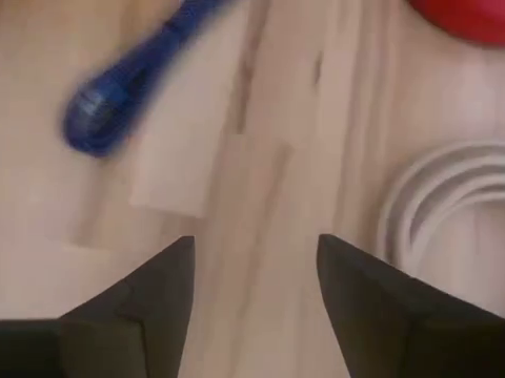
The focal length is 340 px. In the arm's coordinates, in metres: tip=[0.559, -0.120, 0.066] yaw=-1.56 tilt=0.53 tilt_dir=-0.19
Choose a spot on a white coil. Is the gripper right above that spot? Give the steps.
White coil: pixel (461, 200)
Spot straight below the gripper: (231, 248)
Error right in the picture ≈ 0.132 m
Error up in the picture ≈ 0.027 m
Picture right, in the arm's axes = (cos(yaw), sin(yaw)) = (cos(-1.56), sin(-1.56)) = (0.011, -1.000)
Picture up, in the arm's axes = (-sin(yaw), cos(yaw)) = (1.000, 0.011)
Move = error right × picture right + error up × picture up = 0.132 × (0.011, -1.000) + 0.027 × (1.000, 0.011) = (0.028, -0.132) m
Goal = tip + move = (0.559, -0.120) + (0.028, -0.132) = (0.587, -0.252) m
Distance to move = √(0.028² + (-0.132)²) = 0.135 m
Lined up (within 0.02 m)? 0.135 ≥ 0.02, so no
